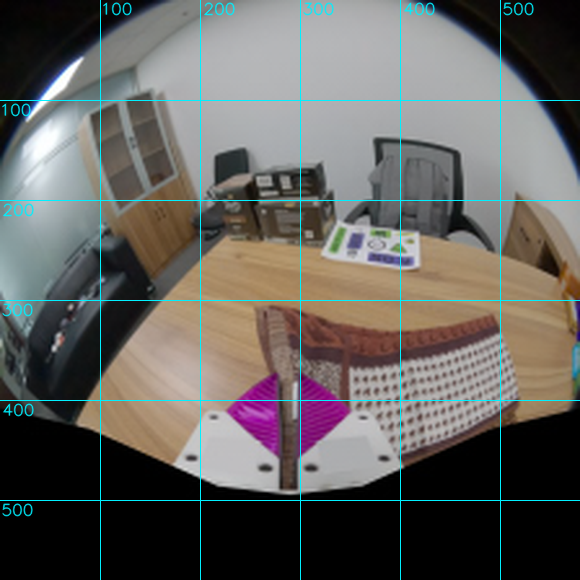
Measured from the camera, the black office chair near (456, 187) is 684 mm away.
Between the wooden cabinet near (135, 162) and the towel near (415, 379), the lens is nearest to the towel.
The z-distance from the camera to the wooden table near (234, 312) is 377 mm.
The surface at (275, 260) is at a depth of 462 mm.
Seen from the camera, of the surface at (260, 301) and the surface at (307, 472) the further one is the surface at (260, 301).
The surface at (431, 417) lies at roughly 179 mm from the camera.
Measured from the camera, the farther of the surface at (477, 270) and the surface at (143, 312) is the surface at (143, 312).
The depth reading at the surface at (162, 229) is 1875 mm.
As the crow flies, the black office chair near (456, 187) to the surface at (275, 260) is 855 mm.
